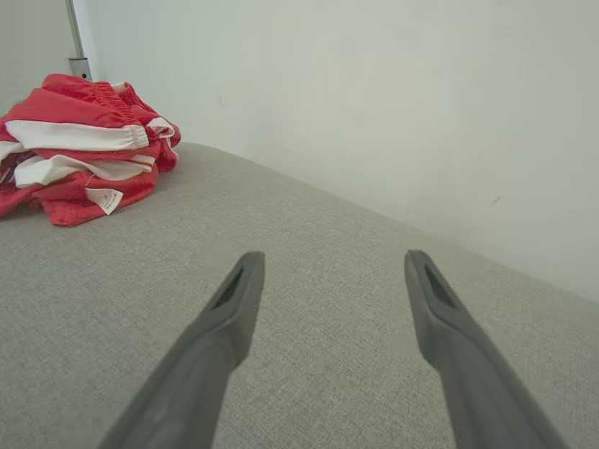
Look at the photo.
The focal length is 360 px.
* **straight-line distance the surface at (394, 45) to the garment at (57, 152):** 41.4 cm
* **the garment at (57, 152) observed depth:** 33.2 cm
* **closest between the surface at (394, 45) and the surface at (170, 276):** The surface at (170, 276)
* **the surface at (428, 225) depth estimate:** 54.1 cm
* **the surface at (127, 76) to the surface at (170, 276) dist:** 89.0 cm
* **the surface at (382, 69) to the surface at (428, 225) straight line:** 24.5 cm
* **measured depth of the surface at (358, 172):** 59.2 cm
